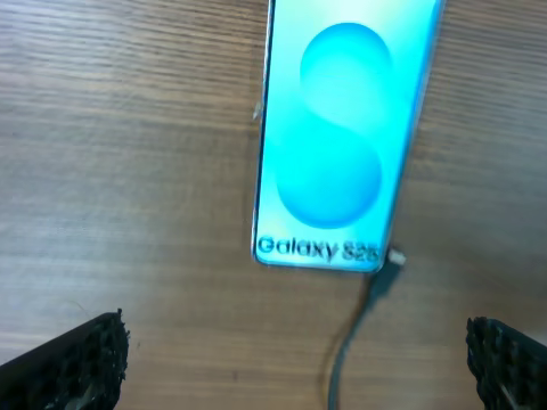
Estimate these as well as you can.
- claw alignment to the phone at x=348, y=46: right by 2cm; up by 6cm
- fingers to the phone forward along the gripper's pointing direction: 10cm
